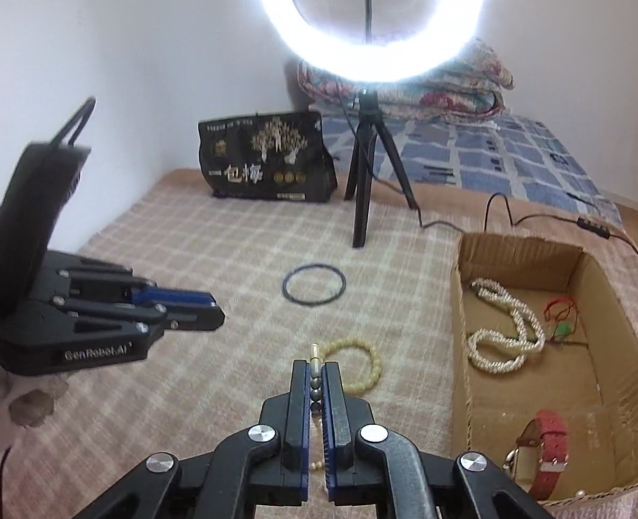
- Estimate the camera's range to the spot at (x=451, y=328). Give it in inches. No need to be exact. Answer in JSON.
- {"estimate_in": 12}
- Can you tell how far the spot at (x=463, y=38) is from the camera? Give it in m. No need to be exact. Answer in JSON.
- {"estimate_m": 0.27}
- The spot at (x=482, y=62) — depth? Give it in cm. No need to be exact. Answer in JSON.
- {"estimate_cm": 78}
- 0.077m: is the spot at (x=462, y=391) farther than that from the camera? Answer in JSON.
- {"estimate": true}
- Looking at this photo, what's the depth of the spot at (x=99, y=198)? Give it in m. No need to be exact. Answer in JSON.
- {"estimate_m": 0.53}
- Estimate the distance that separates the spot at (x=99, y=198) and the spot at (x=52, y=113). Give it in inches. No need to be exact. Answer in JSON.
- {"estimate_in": 8}
